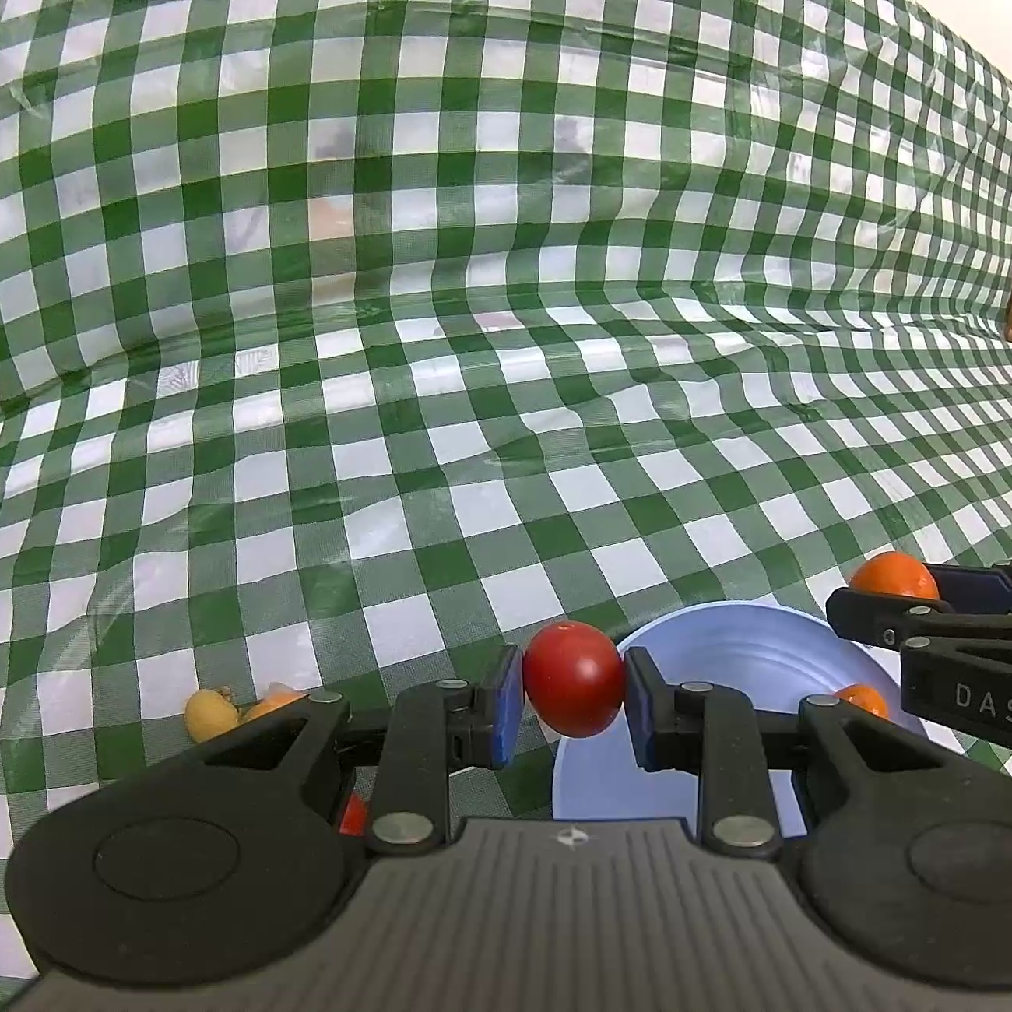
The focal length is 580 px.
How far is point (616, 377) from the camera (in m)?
0.406
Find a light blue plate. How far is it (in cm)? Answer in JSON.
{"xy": [780, 655], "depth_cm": 28.0}
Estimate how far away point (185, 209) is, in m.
0.278
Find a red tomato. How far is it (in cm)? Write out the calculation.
Location: (573, 665)
Opposite edges: (574, 621), (574, 736)
Span in the image = 736 - 621 = 115 px
Actual span ≈ 3.0 cm
Depth = focal length · actual span / span in the image = 580 · 3.0 / 115 = 15.1 cm
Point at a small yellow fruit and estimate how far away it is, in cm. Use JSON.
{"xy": [209, 715], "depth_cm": 19.7}
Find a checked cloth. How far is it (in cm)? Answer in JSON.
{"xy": [387, 335], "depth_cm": 38.9}
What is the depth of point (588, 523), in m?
0.323
